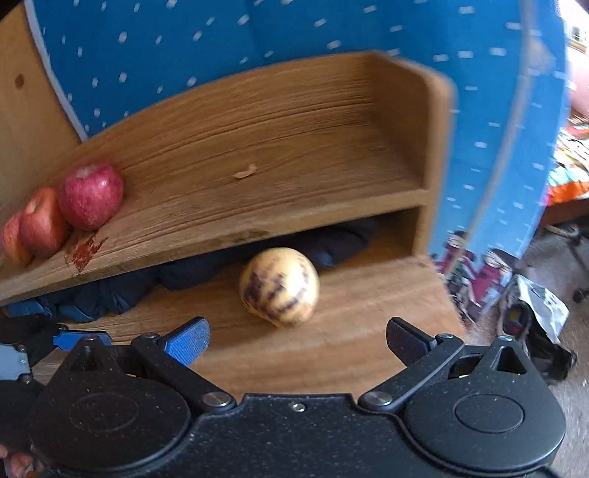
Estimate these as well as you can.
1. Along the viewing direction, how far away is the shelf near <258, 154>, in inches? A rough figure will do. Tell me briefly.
From the viewpoint of this photo, the shelf near <258, 154> is 9 in away.
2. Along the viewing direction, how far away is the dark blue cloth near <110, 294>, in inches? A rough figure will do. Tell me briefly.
From the viewpoint of this photo, the dark blue cloth near <110, 294> is 8 in away.
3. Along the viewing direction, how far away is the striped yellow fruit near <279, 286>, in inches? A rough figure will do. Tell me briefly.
From the viewpoint of this photo, the striped yellow fruit near <279, 286> is 6 in away.
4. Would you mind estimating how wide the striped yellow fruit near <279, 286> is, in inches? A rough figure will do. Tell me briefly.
The real-world width of the striped yellow fruit near <279, 286> is close to 2 in.
